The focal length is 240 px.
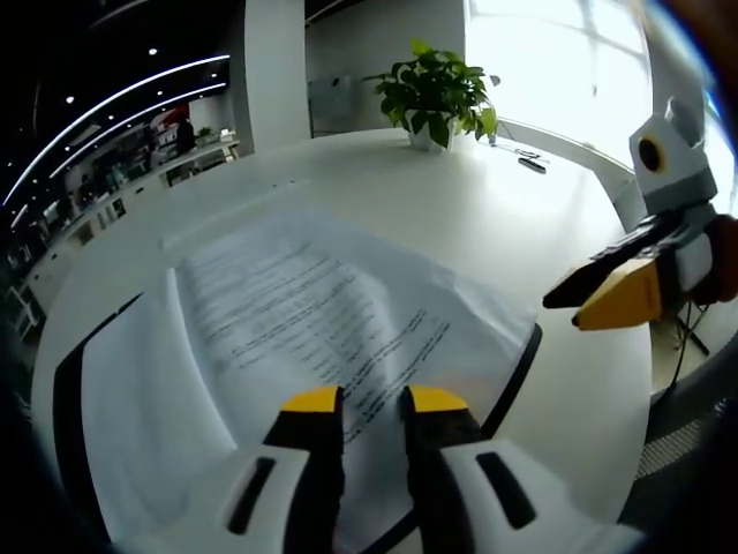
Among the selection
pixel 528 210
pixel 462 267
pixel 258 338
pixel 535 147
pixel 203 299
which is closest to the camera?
pixel 258 338

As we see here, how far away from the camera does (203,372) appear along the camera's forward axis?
12.1 centimetres

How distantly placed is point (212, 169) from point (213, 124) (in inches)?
255.59

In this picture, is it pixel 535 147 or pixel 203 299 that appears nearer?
pixel 203 299

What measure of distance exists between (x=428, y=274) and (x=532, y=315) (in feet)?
0.308

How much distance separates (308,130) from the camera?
251.5 cm

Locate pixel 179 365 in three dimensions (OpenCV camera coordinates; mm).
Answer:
(-135, 61, 122)

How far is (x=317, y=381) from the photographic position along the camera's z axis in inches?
4.83

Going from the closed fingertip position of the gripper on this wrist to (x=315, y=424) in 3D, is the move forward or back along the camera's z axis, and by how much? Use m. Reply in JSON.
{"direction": "back", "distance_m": 0.042}

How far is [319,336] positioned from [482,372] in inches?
3.98

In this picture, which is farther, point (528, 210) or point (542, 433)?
point (528, 210)

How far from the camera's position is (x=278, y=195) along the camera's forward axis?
37.6 centimetres

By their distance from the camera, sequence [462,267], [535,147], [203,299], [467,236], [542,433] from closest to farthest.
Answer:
1. [542,433]
2. [203,299]
3. [462,267]
4. [467,236]
5. [535,147]

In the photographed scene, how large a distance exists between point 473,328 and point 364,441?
0.097m

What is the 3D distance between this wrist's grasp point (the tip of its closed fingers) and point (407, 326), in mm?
49

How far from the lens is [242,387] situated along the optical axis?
0.382 feet

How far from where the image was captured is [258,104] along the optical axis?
187.5cm

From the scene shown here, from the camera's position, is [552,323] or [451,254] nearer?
[552,323]

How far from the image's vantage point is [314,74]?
2503mm

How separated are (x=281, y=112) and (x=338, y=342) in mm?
2906

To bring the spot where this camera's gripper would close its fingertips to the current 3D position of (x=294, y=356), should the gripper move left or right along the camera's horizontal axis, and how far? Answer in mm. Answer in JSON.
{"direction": "left", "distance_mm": 50}

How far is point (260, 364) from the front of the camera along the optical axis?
0.129 metres

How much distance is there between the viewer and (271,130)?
2167mm

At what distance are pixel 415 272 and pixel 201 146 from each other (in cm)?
473.4

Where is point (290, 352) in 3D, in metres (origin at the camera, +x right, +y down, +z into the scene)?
(-0.050, 0.045, 0.137)

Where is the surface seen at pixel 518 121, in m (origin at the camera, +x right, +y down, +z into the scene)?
(1.276, -1.357, 1.508)

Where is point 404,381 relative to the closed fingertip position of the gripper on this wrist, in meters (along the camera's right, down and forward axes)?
(0.014, -0.002, 0.007)
